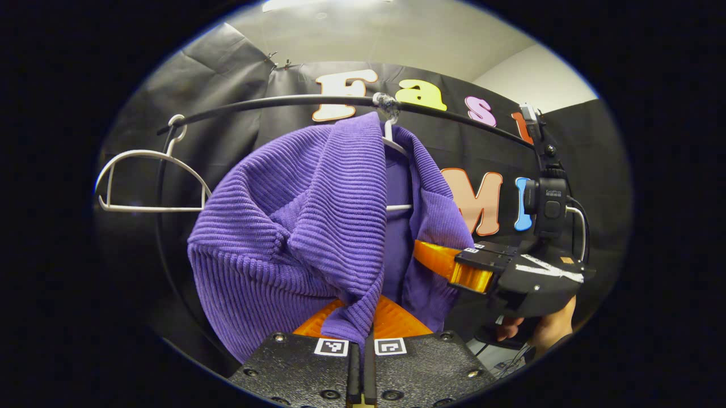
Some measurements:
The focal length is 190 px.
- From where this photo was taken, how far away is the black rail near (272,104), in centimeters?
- The camera is 18.0 centimeters from the black rail near (272,104).
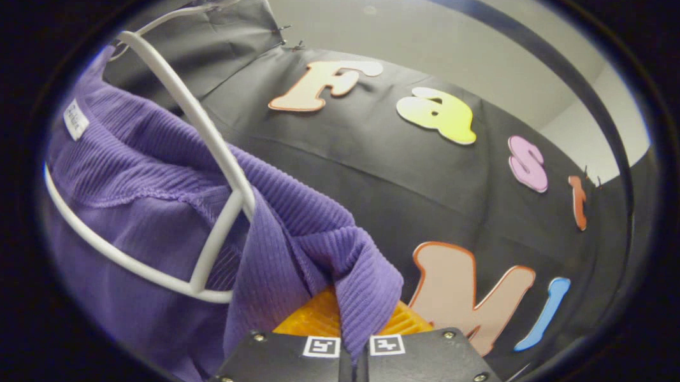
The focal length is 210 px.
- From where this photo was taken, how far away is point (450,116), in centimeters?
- The camera is 49.5 centimeters from point (450,116).
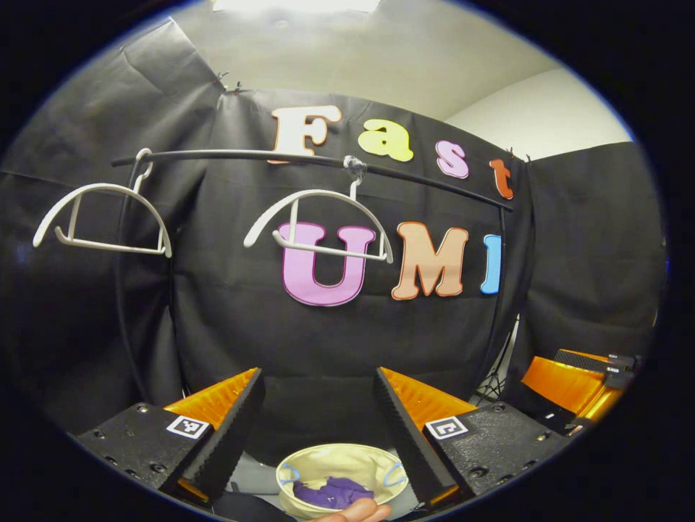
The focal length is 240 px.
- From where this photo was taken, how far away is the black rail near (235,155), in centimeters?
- The camera is 27.8 centimeters from the black rail near (235,155).
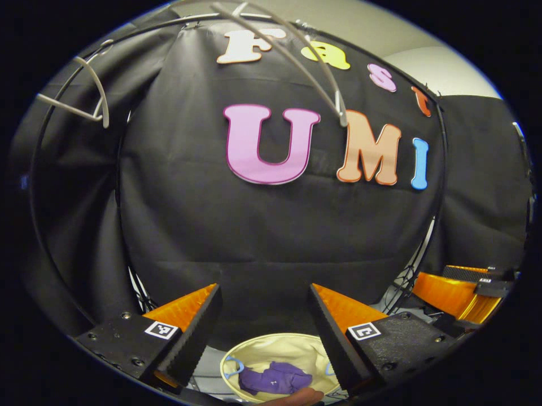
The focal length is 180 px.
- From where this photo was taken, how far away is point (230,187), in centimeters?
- The camera is 50.5 centimeters from point (230,187).
